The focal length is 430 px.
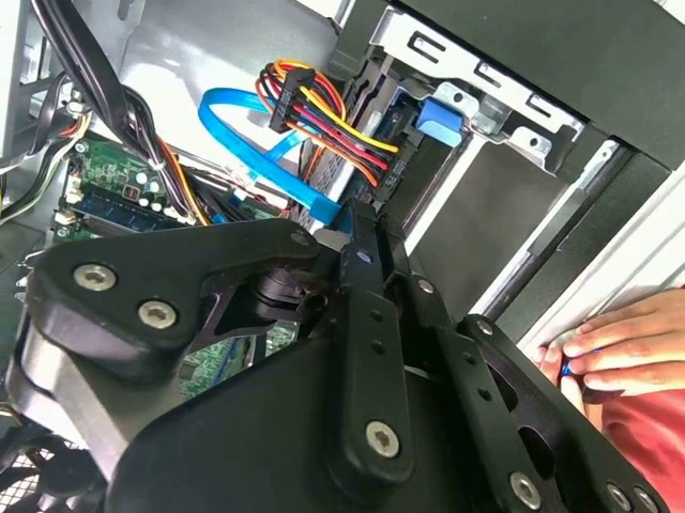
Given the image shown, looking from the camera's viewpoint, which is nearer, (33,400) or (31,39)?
(33,400)

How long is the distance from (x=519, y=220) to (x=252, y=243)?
0.157 metres

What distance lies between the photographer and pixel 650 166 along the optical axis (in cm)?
15.4

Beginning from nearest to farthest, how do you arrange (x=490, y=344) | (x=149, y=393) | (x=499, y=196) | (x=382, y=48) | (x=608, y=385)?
(x=149, y=393)
(x=490, y=344)
(x=382, y=48)
(x=499, y=196)
(x=608, y=385)

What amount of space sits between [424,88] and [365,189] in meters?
0.046

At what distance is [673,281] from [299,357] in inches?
18.90

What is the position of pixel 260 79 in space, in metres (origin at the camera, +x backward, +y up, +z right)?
(-0.171, 0.071, -0.032)

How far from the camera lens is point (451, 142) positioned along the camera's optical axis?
15.8cm

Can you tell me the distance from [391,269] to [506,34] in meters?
0.081

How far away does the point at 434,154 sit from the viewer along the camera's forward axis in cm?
16.9

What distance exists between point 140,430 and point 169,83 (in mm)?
285

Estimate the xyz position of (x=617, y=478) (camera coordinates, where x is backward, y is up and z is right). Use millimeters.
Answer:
(-80, -43, 53)

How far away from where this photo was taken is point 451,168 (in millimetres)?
171

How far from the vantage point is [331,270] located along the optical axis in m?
0.114

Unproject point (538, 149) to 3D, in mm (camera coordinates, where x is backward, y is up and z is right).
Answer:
(-165, 41, 77)

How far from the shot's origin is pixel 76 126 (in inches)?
10.44

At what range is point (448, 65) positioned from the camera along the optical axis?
137mm

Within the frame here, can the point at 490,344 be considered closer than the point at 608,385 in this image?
Yes

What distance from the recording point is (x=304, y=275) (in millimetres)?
108

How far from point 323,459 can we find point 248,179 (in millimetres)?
222

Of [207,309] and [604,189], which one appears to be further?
[604,189]

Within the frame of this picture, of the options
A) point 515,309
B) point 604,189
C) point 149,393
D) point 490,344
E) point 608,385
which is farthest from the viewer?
point 608,385

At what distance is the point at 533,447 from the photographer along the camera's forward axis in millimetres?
95
